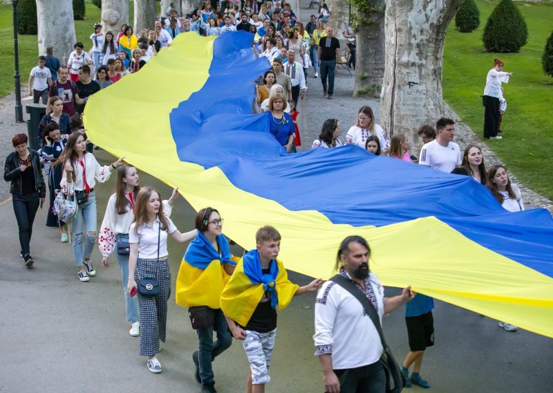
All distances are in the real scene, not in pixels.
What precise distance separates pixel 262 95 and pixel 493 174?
6.17 m

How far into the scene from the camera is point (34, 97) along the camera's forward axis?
1822 cm

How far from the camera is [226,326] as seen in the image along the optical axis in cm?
696

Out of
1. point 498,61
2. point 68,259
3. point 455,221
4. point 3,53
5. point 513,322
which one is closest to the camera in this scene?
point 513,322

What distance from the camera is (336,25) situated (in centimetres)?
3641

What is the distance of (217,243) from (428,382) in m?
2.30

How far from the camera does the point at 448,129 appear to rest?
32.8 feet

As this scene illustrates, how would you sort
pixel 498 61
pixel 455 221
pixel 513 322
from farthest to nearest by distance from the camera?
pixel 498 61, pixel 455 221, pixel 513 322

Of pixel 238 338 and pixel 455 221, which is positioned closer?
pixel 238 338

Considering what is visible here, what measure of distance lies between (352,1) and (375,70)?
2106mm

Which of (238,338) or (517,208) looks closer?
(238,338)

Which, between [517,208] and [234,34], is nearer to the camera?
[517,208]

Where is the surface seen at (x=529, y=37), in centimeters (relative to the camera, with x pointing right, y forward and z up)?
(1215, 3822, 766)

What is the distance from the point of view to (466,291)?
6027 mm

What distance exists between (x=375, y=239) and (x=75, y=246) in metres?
4.15

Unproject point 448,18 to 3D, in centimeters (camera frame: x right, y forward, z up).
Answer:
(307, 1415, 317)

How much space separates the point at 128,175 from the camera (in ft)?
26.6

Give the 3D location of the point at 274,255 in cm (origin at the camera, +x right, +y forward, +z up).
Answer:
(-1, 597, -44)

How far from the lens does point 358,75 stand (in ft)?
76.7

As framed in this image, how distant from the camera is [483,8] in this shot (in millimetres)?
47969

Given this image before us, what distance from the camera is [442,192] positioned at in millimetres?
8516

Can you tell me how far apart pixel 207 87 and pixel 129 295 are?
27.7 ft

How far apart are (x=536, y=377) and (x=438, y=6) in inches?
330
